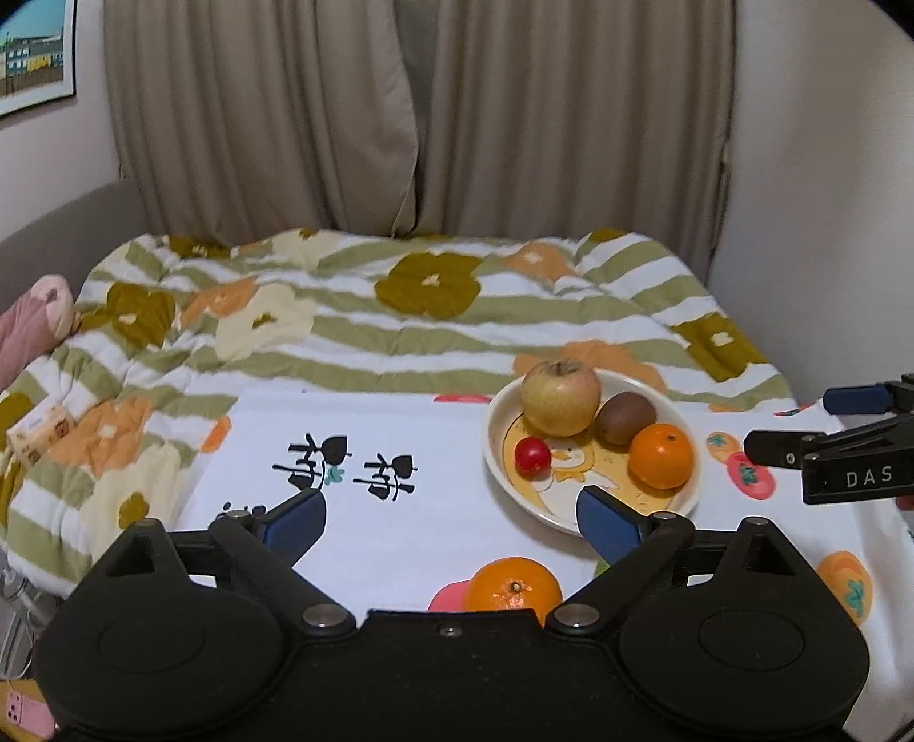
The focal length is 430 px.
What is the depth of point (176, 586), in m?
0.060
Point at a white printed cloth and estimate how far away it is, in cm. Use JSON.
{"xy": [399, 531], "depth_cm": 31.2}
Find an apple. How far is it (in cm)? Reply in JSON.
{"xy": [560, 396], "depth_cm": 34.5}
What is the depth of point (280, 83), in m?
0.962
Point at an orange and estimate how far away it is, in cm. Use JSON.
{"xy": [661, 455], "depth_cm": 31.1}
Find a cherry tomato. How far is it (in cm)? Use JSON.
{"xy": [532, 456], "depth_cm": 33.4}
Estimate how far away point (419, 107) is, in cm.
102.4
